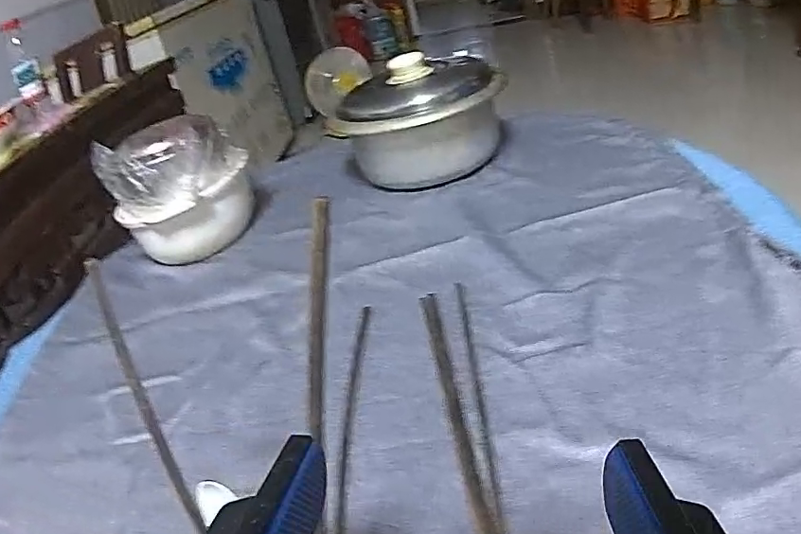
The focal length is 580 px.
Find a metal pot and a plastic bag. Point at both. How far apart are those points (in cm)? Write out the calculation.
Metal pot: at (425, 123), depth ≈ 60.1 cm
Plastic bag: at (177, 162), depth ≈ 58.0 cm
Offset across the image ≈ 27.9 cm
Depth offset = 60.1 - 58.0 = 2.1 cm
Straight-line distance = √(offset across the image² + depth offset²) = √(27.9² + 2.1²) = 28.0 cm
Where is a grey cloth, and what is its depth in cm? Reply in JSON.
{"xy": [630, 307], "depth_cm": 42.9}
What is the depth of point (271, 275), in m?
0.577
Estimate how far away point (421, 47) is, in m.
4.086
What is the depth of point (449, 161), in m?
0.641
